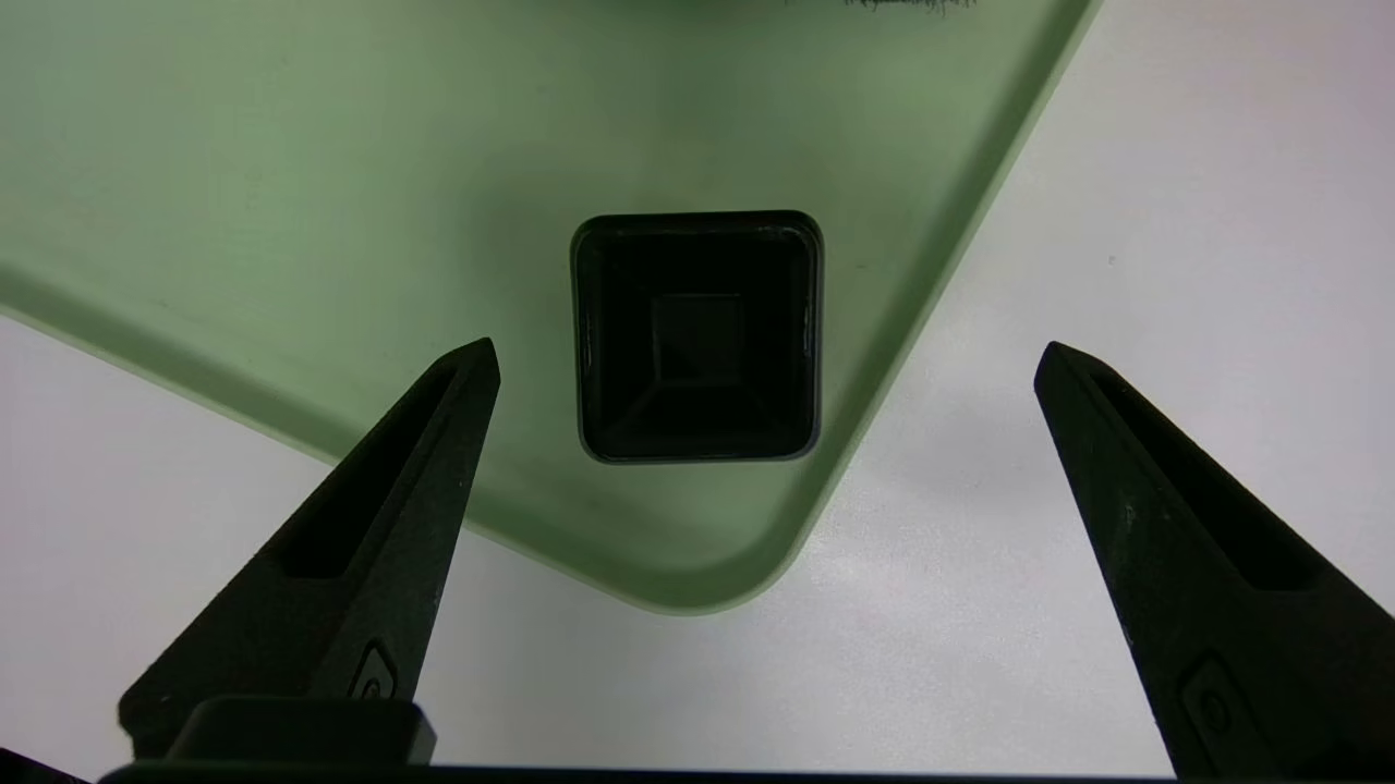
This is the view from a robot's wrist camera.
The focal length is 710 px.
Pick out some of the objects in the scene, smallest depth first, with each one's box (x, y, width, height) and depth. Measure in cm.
1. black square container: [571, 211, 252, 252]; 11.6 cm
2. green plastic tray: [0, 0, 1094, 612]; 18.7 cm

